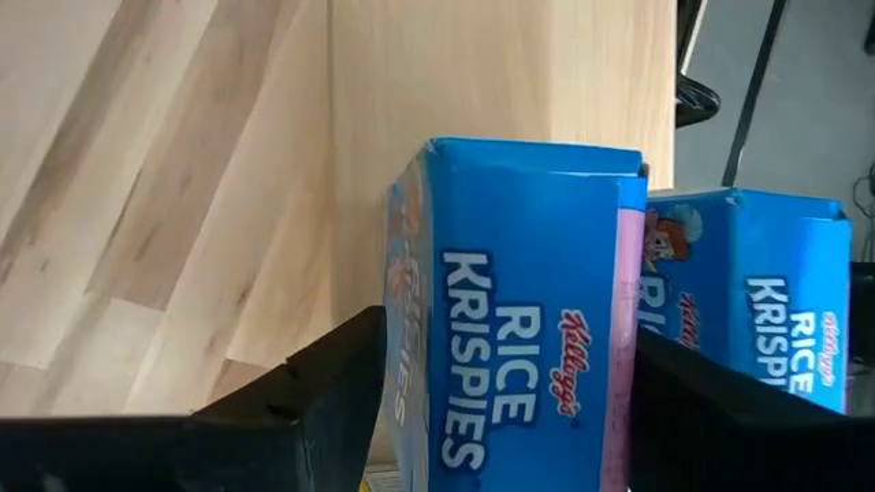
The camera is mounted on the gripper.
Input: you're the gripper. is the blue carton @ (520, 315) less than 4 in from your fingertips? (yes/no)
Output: Yes.
